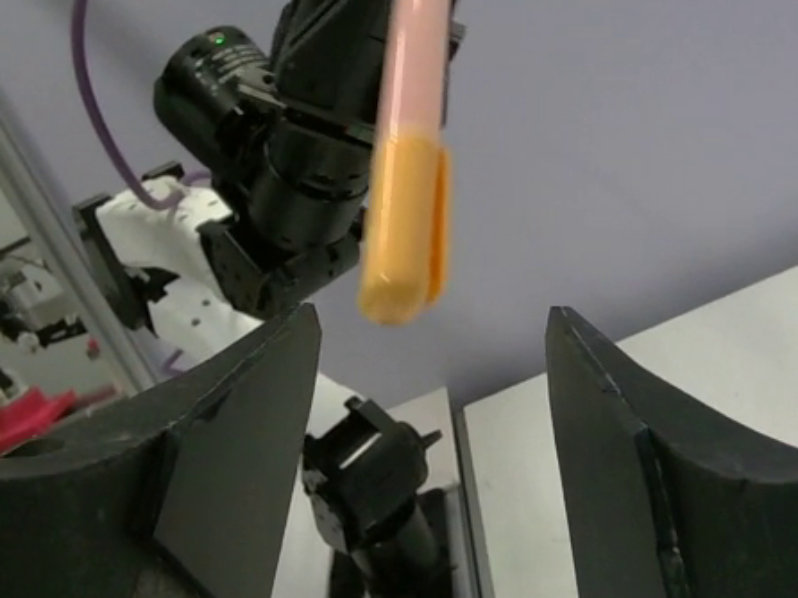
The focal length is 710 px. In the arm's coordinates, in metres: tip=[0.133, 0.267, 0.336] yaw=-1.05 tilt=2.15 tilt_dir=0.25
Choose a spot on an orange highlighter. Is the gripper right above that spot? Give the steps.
Orange highlighter: pixel (407, 219)
Spot straight below the gripper: below the image
Error right in the image: about 0.002 m
Error up in the image: about 0.014 m
Image right, in the arm's axes = (cos(yaw), sin(yaw)) = (cos(-1.05), sin(-1.05)) = (0.498, -0.867)
Image up, in the arm's axes = (-sin(yaw), cos(yaw)) = (0.867, 0.498)
Move = error right * image right + error up * image up = 0.002 * (0.498, -0.867) + 0.014 * (0.867, 0.498) = (0.013, 0.005) m
New position = tip + move = (0.133, 0.267) + (0.013, 0.005) = (0.146, 0.272) m
Distance to move = sqrt(0.013^2 + 0.005^2) = 0.014 m
Lined up (within 0.02 m)? 0.014 < 0.02, so yes
